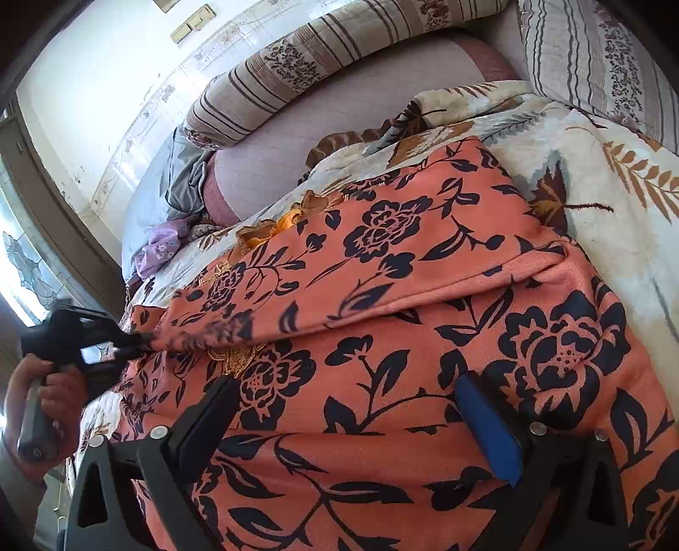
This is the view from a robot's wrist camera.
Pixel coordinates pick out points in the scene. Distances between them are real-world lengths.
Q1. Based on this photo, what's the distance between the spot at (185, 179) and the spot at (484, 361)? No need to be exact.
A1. 73 cm.

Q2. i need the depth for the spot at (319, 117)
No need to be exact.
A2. 40 cm.

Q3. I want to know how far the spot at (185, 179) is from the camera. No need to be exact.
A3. 54 cm.

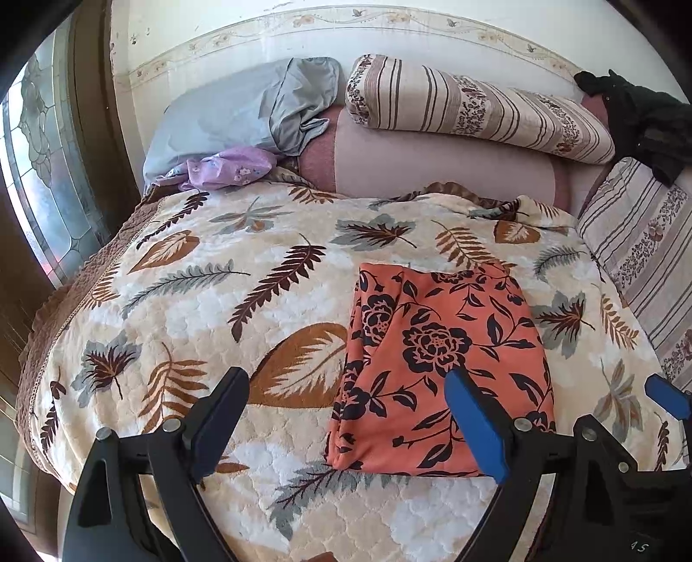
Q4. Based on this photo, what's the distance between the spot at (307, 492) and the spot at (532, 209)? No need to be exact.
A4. 70 cm.

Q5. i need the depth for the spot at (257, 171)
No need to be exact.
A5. 54 cm.

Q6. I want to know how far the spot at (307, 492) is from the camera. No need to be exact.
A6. 19 cm.

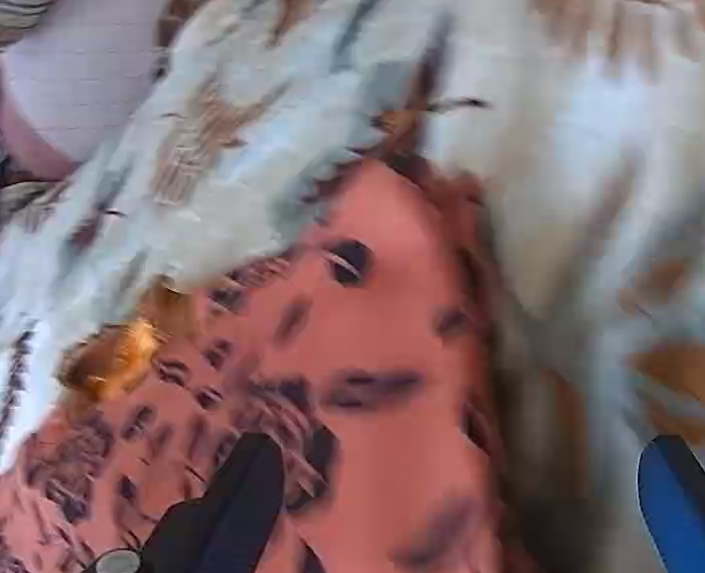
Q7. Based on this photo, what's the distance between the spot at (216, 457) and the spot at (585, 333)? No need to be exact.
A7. 15 cm.

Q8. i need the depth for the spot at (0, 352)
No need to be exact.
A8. 60 cm.

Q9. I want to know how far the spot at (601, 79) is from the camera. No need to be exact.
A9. 21 cm.

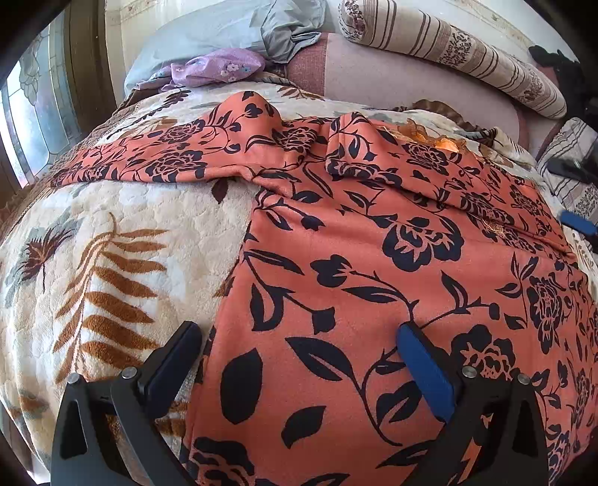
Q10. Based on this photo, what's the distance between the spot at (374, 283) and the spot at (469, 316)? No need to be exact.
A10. 6 cm.

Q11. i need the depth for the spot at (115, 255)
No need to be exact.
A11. 12 cm.

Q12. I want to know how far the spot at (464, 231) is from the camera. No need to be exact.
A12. 16 cm.

